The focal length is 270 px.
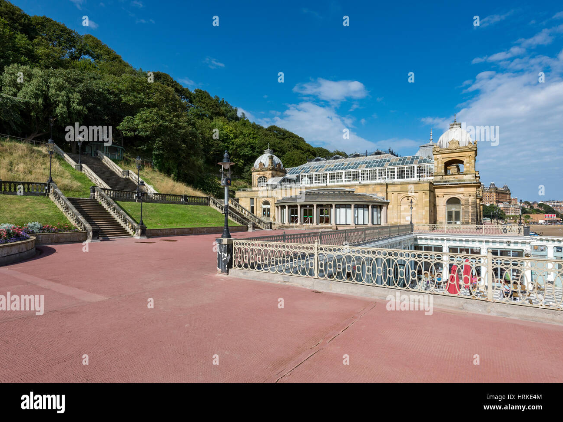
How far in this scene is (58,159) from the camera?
31.1 metres

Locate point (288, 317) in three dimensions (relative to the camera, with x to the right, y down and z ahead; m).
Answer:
(0.15, 2.18, 5.63)

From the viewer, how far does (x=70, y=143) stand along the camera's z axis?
129 ft

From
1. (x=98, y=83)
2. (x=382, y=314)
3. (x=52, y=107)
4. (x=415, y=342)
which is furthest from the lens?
(x=98, y=83)

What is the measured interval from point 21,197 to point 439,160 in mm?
46974

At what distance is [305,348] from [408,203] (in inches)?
1512

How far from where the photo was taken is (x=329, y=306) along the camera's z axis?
6403 mm

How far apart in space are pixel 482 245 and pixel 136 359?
1163 inches

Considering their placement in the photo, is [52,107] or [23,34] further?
[23,34]

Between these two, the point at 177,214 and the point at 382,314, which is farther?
the point at 177,214

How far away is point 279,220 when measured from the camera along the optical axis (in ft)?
124

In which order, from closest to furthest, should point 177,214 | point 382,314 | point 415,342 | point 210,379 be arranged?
point 210,379
point 415,342
point 382,314
point 177,214

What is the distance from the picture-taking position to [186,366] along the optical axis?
370 centimetres

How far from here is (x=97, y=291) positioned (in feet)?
23.7

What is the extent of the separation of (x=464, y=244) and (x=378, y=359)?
27.3m

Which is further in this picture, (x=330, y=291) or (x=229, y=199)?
(x=229, y=199)

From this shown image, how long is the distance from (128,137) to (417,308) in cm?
5062

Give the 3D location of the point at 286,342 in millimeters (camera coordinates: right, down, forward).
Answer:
(89, 2146, 4477)

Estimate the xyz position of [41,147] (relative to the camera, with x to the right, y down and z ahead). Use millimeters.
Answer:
(-27192, -7180, 31204)

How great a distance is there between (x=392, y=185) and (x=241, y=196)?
2636cm

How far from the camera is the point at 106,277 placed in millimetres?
8727

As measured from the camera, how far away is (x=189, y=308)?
605 cm

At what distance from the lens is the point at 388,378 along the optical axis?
347 cm
